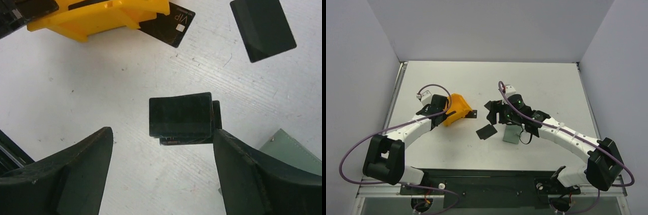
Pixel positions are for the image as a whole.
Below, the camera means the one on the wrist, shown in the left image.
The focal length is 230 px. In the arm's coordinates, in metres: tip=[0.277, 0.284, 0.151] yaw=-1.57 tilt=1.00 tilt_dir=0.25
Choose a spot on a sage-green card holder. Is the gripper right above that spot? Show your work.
Sage-green card holder: pixel (299, 154)
Going straight down, the gripper lands at: (206, 128)
Gap right in the picture ≈ 0.103 m
Gap up in the picture ≈ -0.027 m
Picture right, in the arm's axes = (cos(yaw), sin(yaw)) = (cos(-1.57), sin(-1.57)) = (0.001, -1.000)
Picture up, in the arm's axes = (-sin(yaw), cos(yaw)) = (1.000, 0.001)
Move = gap right × picture right + gap up × picture up = 0.103 × (0.001, -1.000) + (-0.027) × (1.000, 0.001) = (-0.027, -0.103) m
Target = tip + move = (0.277, 0.284) + (-0.027, -0.103) = (0.250, 0.181) m
Length of the move = √((-0.027)² + (-0.103)²) = 0.106 m
Lined up (within 0.02 m)? 0.106 ≥ 0.02, so no
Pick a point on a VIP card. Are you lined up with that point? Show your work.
VIP card: pixel (171, 23)
Going straight down, the gripper lands at: (206, 128)
Gap right in the picture ≈ -0.048 m
Gap up in the picture ≈ 0.143 m
Picture right, in the arm's axes = (cos(yaw), sin(yaw)) = (cos(-1.57), sin(-1.57)) = (0.001, -1.000)
Picture up, in the arm's axes = (-sin(yaw), cos(yaw)) = (1.000, 0.001)
Move = gap right × picture right + gap up × picture up = -0.048 × (0.001, -1.000) + 0.143 × (1.000, 0.001) = (0.143, 0.048) m
Target = tip + move = (0.277, 0.284) + (0.143, 0.048) = (0.420, 0.332) m
Length of the move = √(0.143² + 0.048²) = 0.151 m
Lined up (within 0.02 m)? 0.151 ≥ 0.02, so no
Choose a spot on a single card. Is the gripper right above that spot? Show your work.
Single card: pixel (262, 22)
Going straight down, the gripper lands at: (206, 128)
Gap right in the picture ≈ 0.069 m
Gap up in the picture ≈ 0.129 m
Picture right, in the arm's axes = (cos(yaw), sin(yaw)) = (cos(-1.57), sin(-1.57)) = (0.001, -1.000)
Picture up, in the arm's axes = (-sin(yaw), cos(yaw)) = (1.000, 0.001)
Move = gap right × picture right + gap up × picture up = 0.069 × (0.001, -1.000) + 0.129 × (1.000, 0.001) = (0.129, -0.069) m
Target = tip + move = (0.277, 0.284) + (0.129, -0.069) = (0.406, 0.215) m
Length of the move = √(0.129² + (-0.069)²) = 0.146 m
Lined up (within 0.02 m)? 0.146 ≥ 0.02, so no
